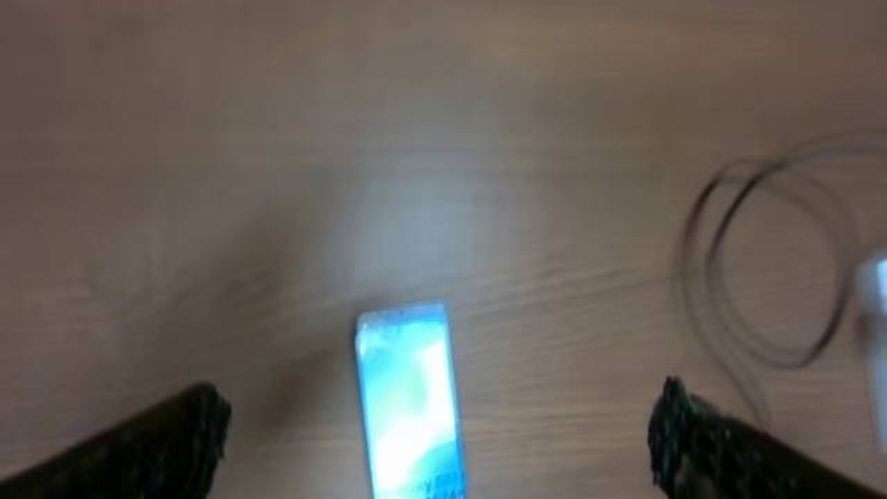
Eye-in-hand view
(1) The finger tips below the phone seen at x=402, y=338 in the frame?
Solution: Yes.
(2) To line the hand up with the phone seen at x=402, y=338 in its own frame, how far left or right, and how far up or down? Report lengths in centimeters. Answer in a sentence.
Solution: The in-plane displacement from the gripper axis to the phone seen at x=402, y=338 amounts to 3.3 centimeters left and 14.8 centimeters down.
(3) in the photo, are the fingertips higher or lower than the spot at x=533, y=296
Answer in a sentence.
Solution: In the photo, the fingertips appear lower than the spot at x=533, y=296.
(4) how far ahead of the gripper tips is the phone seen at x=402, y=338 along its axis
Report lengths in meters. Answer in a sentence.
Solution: The along-axis distance from the fingertips to the phone seen at x=402, y=338 works out to 0.219 meters.
